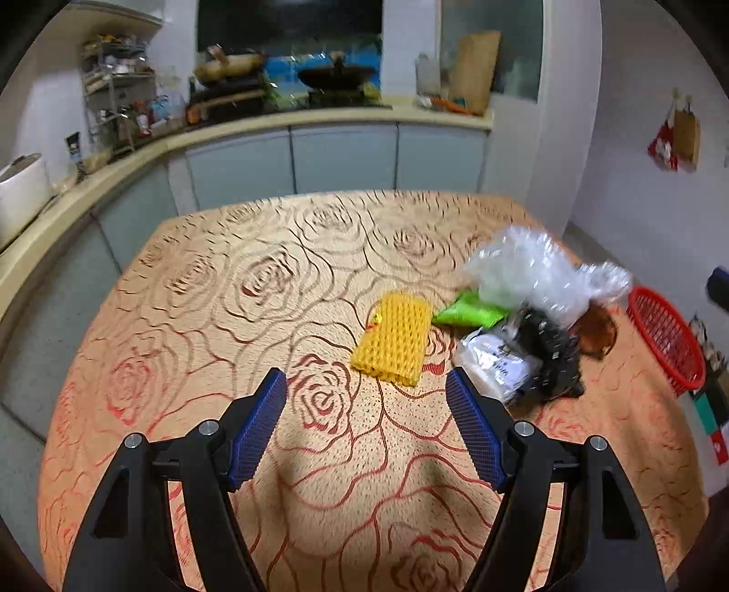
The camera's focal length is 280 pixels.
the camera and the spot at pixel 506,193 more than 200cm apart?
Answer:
no
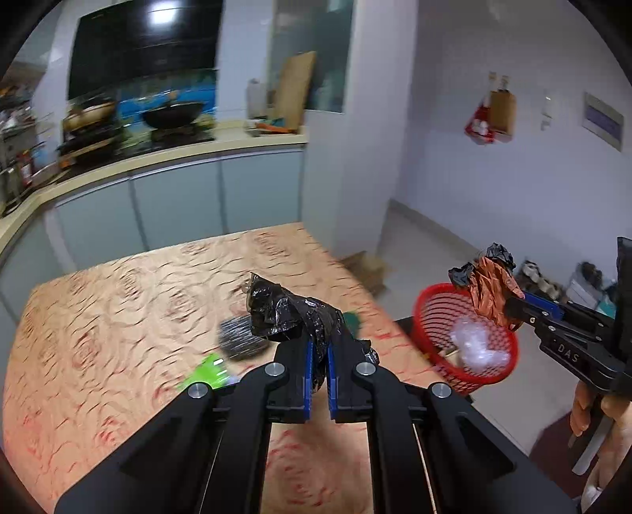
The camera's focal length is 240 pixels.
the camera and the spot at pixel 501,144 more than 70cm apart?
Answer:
yes
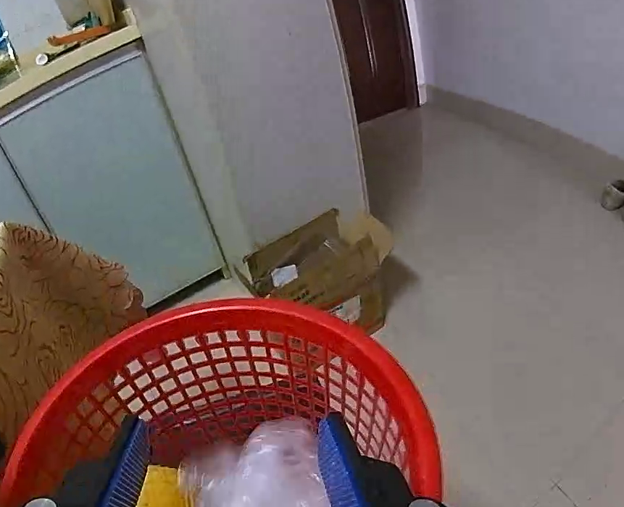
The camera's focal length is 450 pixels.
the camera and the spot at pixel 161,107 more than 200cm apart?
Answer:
no
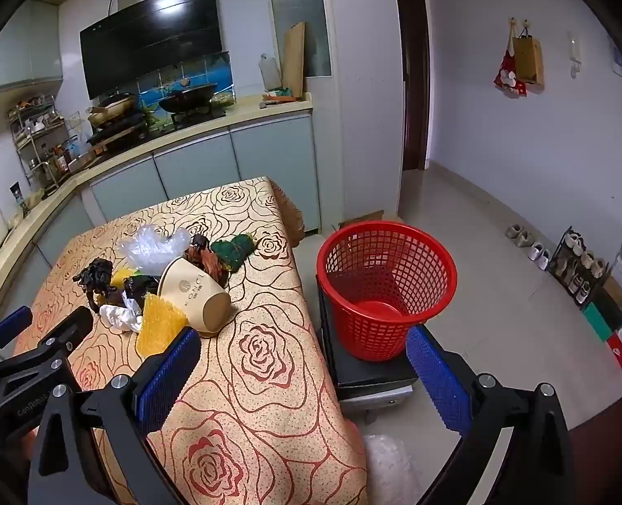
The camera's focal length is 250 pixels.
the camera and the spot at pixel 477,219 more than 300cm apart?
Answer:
no
